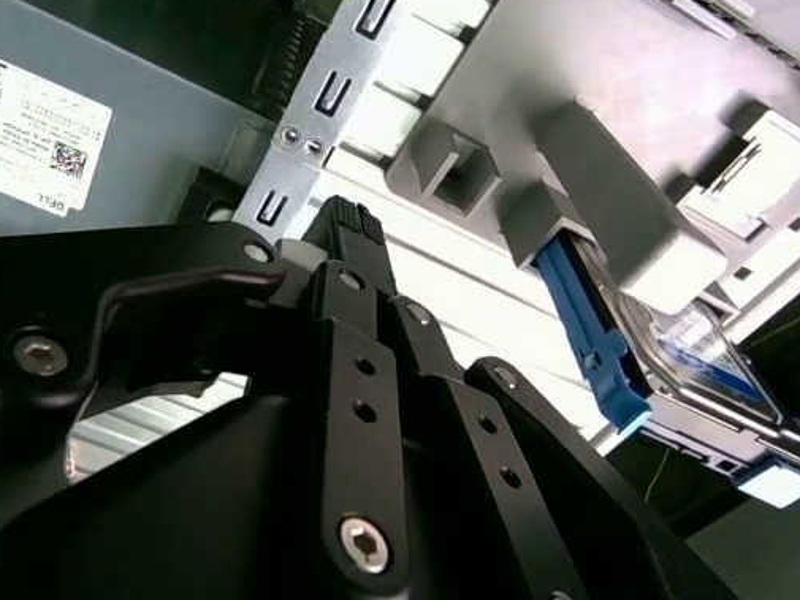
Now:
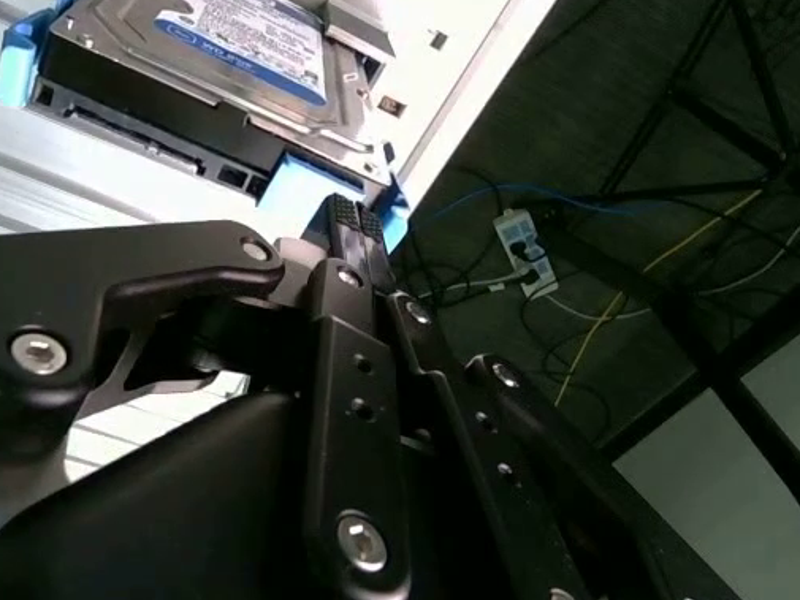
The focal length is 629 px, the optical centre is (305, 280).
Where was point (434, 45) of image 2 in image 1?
[738, 275]
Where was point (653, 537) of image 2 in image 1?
on the gripper
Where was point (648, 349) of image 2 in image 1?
hidden
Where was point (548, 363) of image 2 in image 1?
hidden
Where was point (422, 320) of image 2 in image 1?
on the gripper
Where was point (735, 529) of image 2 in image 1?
out of view
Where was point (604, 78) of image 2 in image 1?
hidden
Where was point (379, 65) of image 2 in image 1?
[725, 314]
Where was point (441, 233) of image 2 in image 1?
hidden
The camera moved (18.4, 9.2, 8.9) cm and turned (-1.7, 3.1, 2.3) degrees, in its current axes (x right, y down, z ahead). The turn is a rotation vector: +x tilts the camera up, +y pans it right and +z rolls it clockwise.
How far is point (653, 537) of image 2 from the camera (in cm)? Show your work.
In image 1: it moves with the camera, so can't triangulate
Depth by eye ≈ 9.4 cm
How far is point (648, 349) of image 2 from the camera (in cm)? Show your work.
In image 1: hidden, so can't triangulate
Depth by eye ≈ 152.2 cm
